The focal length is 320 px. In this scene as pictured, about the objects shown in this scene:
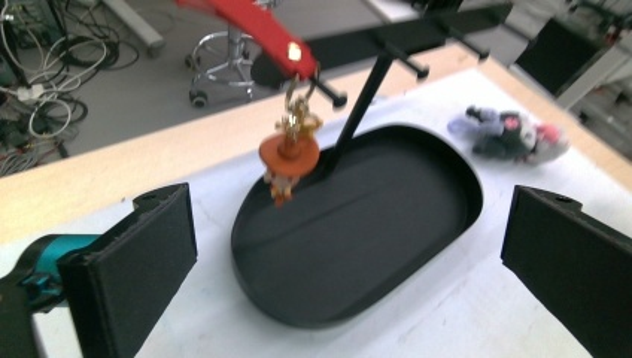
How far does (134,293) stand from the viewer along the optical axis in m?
0.06

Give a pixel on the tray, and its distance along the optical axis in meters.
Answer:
(418,246), 0.340 meters

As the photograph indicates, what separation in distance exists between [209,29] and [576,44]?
1871mm

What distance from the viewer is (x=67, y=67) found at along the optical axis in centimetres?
120.6

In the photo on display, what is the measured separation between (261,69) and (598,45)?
6.928ft

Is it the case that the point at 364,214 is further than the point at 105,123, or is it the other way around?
the point at 105,123

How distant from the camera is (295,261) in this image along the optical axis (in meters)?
0.30

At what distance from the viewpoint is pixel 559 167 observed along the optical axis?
0.48 meters

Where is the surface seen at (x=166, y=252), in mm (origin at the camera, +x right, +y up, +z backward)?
(-36, -18, -77)

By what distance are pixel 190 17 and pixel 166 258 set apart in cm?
179.6

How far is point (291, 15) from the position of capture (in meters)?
1.79

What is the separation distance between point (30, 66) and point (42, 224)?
50.39 inches

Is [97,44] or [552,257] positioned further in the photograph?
[97,44]

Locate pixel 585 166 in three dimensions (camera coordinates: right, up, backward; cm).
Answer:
(41.2, 2.0, -49.2)

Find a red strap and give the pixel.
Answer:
(252, 24)

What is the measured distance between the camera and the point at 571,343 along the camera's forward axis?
0.32m

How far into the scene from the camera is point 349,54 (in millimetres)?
198

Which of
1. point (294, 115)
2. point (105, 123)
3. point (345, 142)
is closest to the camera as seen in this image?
point (294, 115)

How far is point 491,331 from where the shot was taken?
0.999ft
